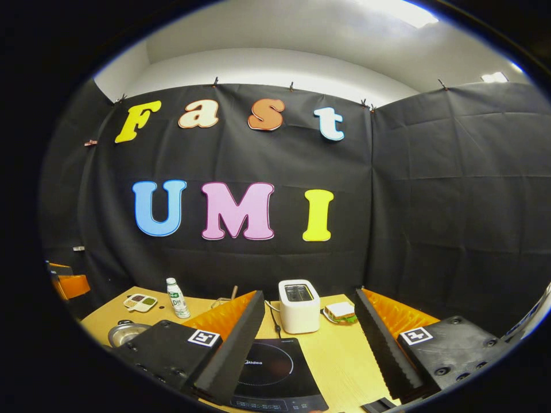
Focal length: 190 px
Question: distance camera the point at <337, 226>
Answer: ~104.3 centimetres

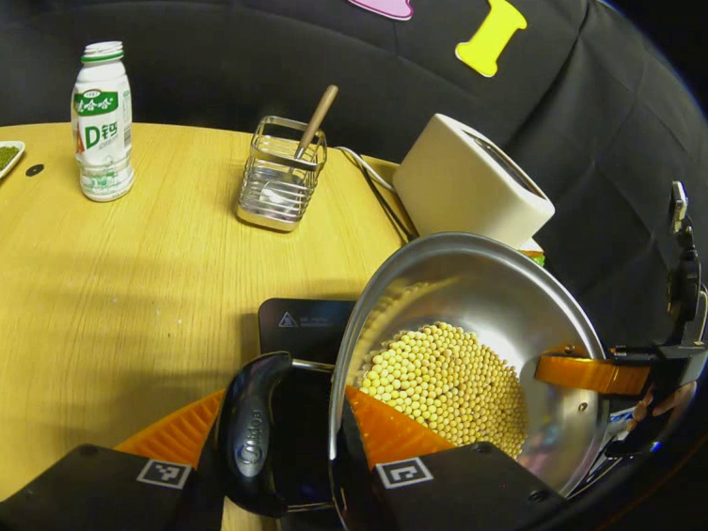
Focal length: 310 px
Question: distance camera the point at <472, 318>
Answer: ~25.8 centimetres

